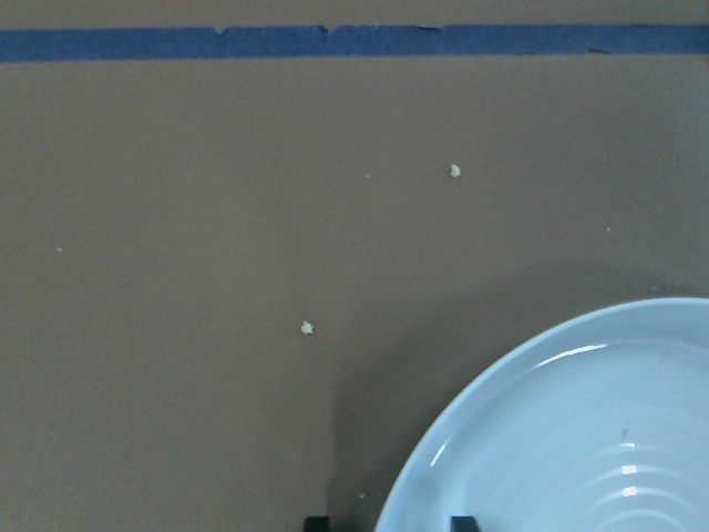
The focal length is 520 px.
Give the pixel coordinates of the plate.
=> x=575, y=442
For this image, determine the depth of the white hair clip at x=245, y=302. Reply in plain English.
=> The camera can't see the white hair clip from here.
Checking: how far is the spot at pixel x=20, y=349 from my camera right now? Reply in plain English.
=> Depth: 15.3 cm.
